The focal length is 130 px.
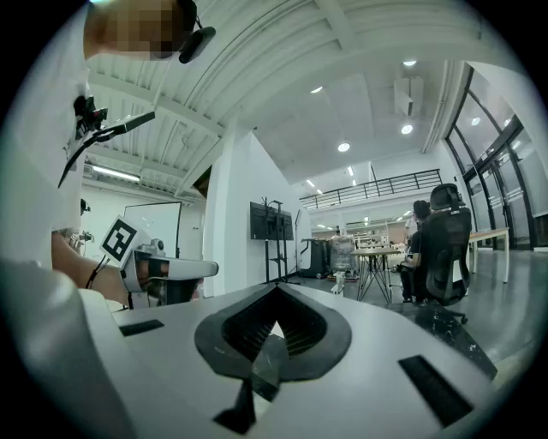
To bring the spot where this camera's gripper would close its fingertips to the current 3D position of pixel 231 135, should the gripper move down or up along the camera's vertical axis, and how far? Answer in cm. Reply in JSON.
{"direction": "up", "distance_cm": 103.5}

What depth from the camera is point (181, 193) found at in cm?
307.4

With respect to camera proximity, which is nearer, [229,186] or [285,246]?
[229,186]

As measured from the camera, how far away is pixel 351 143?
16.721 ft

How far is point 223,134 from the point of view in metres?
1.565

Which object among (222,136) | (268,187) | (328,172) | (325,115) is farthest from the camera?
(328,172)

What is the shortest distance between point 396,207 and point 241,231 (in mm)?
6595

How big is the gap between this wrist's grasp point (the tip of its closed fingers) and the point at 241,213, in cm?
117.3

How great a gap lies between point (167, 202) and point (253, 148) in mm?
2273

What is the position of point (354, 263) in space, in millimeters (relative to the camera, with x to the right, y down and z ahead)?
(1728, 937, 2623)

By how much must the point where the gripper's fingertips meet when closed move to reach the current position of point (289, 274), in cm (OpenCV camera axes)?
(32.7, 133.0, 316.3)

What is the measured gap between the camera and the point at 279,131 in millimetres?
4799

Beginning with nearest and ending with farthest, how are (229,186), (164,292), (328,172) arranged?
(164,292)
(229,186)
(328,172)

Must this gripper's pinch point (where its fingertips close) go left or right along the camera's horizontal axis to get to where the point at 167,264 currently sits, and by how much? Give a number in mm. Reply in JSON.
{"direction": "left", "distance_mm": 148}

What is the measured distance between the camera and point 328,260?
3454 millimetres

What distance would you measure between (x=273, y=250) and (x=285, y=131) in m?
4.881

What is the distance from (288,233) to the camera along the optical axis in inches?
112.77

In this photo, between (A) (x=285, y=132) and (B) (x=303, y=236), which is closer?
(B) (x=303, y=236)

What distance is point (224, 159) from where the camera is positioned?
1.243 metres

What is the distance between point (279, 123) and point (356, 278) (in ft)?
18.777

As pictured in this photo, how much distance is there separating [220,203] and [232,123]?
1.073m

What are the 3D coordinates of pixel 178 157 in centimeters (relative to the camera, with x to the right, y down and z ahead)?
(-196.7, -128.8, 205.2)

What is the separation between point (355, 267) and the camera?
2.581 m

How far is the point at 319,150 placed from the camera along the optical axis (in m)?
5.691

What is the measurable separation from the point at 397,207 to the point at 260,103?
6657mm

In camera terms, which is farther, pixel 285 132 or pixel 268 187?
pixel 285 132

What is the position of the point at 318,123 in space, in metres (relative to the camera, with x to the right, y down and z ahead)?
(1.603, -3.934, 4.297)
